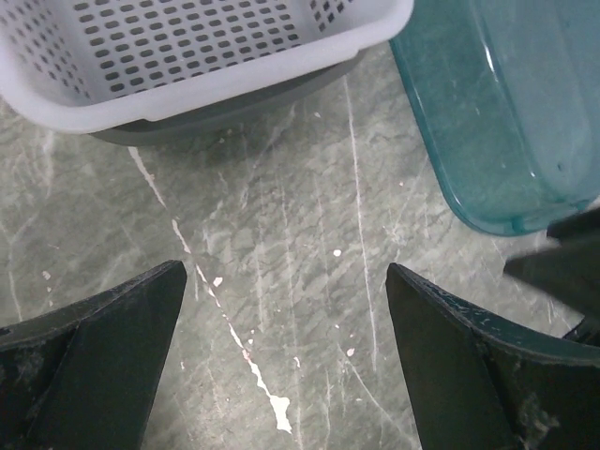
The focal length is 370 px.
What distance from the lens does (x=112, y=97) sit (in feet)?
0.957

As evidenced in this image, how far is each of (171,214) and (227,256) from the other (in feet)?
0.192

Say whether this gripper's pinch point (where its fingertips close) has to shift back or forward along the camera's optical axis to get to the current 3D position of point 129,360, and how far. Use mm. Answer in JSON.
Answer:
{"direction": "back", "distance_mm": 46}

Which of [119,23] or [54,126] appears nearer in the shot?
[54,126]

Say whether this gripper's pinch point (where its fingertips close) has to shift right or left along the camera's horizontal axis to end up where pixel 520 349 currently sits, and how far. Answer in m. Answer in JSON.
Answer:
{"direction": "right", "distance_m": 0.039}

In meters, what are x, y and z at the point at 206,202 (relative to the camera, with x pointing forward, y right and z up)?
(0.314, -0.079, 0.022)

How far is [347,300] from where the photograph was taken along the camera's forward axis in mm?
347

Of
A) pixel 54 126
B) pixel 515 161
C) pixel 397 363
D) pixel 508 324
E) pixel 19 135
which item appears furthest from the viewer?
pixel 397 363

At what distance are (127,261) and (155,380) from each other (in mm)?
196

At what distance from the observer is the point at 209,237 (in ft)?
1.027

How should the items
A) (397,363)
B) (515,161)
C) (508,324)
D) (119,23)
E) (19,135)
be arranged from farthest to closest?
1. (397,363)
2. (515,161)
3. (119,23)
4. (19,135)
5. (508,324)

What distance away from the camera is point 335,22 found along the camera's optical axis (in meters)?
0.310

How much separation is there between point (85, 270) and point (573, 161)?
0.434m

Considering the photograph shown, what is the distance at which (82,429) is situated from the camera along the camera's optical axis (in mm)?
81

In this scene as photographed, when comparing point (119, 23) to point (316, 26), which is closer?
point (119, 23)

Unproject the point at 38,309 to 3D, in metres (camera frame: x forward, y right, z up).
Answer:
(0.275, -0.197, -0.062)

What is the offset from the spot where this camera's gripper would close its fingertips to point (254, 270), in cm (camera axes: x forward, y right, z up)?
(17.4, -4.0, -1.9)

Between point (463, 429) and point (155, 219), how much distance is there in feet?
0.900

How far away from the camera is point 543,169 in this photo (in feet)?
1.071

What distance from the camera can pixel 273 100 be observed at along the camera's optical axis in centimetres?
27.0

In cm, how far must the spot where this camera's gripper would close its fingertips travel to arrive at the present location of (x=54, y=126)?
15.3

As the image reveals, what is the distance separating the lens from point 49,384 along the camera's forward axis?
0.229 feet

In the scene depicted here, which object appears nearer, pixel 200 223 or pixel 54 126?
pixel 54 126

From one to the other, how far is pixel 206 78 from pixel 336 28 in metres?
0.157

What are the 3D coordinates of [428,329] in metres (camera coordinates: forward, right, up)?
(0.101, 0.036, -0.028)

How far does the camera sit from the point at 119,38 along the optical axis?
30.3 cm

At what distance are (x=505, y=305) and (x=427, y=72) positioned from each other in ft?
0.860
